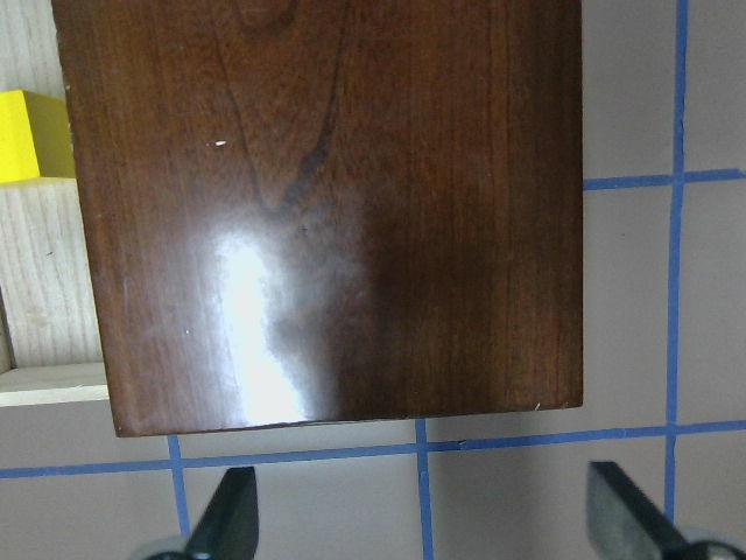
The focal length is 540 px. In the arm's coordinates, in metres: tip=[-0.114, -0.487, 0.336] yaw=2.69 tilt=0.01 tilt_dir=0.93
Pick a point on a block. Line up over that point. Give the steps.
Block: pixel (35, 131)
Where the gripper would land: (401, 358)
Offset right in the picture: about -0.210 m
Offset up in the picture: about 0.129 m
Picture right, in the arm's axes = (cos(yaw), sin(yaw)) = (cos(2.69), sin(2.69)) = (-0.900, 0.436)
Picture up, in the arm's axes = (-sin(yaw), cos(yaw)) = (-0.436, -0.900)
Move = offset right * picture right + offset up * picture up = -0.210 * (-0.900, 0.436) + 0.129 * (-0.436, -0.900) = (0.133, -0.208) m
New position = tip + move = (-0.114, -0.487) + (0.133, -0.208) = (0.019, -0.695) m
Distance to move = sqrt(0.133^2 + (-0.208)^2) = 0.247 m
Lined up already (within 0.02 m)? 0.247 >= 0.02, so no
